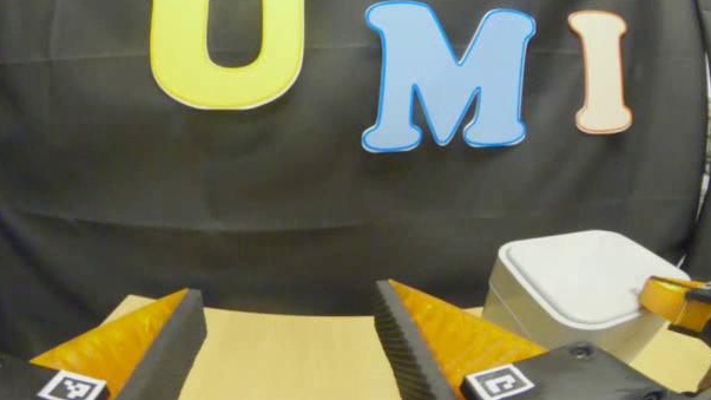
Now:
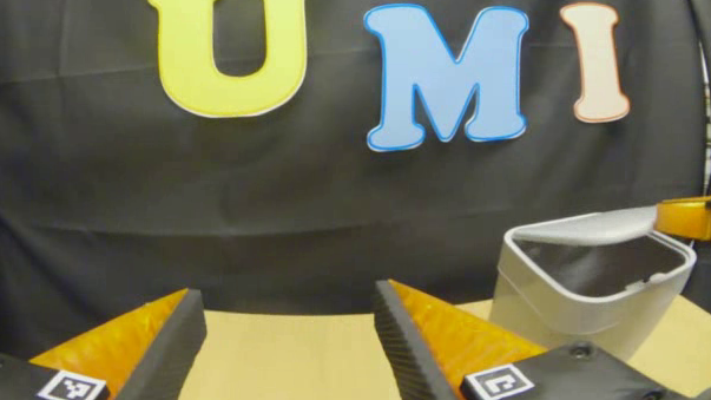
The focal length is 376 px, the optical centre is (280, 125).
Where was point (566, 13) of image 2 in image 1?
[574, 20]
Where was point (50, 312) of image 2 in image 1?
[32, 300]
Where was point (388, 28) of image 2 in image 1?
[390, 25]
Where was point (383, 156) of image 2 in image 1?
[378, 157]
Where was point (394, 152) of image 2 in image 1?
[389, 154]
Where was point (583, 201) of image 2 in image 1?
[578, 212]
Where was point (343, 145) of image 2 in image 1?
[337, 144]
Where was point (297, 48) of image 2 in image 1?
[294, 41]
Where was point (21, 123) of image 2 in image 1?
[10, 107]
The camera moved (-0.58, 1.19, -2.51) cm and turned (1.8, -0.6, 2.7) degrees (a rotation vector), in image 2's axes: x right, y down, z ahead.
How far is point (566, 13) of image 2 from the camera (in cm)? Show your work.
Same point in image 1: (574, 20)
Lens distortion: too large to triangulate
Depth ≈ 69.1 cm
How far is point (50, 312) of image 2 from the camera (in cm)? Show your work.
Same point in image 1: (32, 300)
Lens distortion: too large to triangulate
Depth ≈ 80.8 cm
